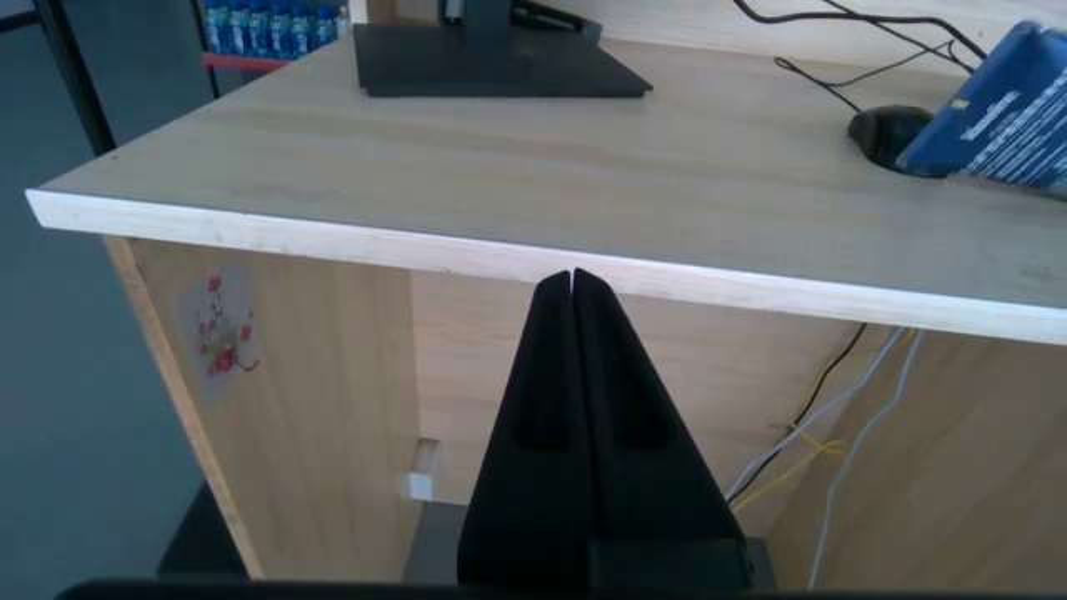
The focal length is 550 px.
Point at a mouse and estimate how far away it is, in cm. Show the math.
Position in the image: (887, 125)
Edges: (850, 121), (910, 140)
Size in pixels = √((910 - 850)² + (140 - 121)²) = 63 px
Real size ≈ 4.3 cm
Distance = focal length · real size / size in pixels = 550 · 4.3 / 63 = 37.5 cm
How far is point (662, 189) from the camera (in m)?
0.287
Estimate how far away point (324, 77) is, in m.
0.394
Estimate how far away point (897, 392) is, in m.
0.760
